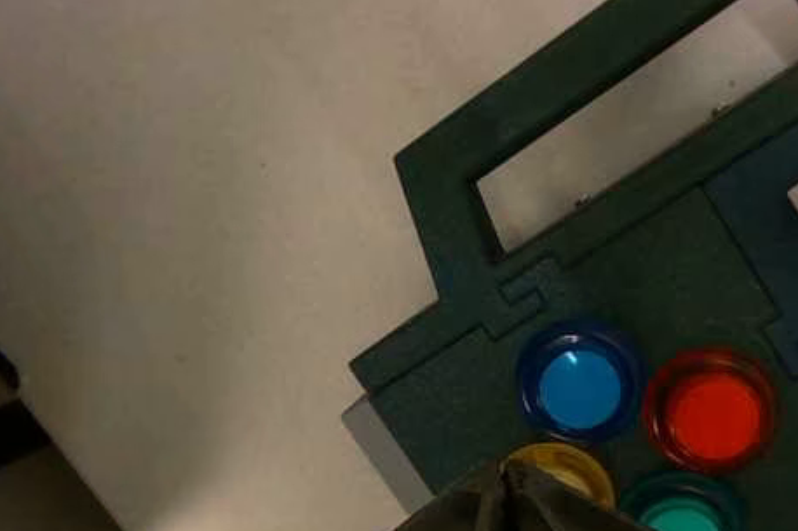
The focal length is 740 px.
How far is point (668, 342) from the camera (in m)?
0.182
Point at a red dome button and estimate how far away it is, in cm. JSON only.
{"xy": [713, 416], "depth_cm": 17.7}
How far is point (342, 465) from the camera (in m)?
0.297
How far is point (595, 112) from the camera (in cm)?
25.4
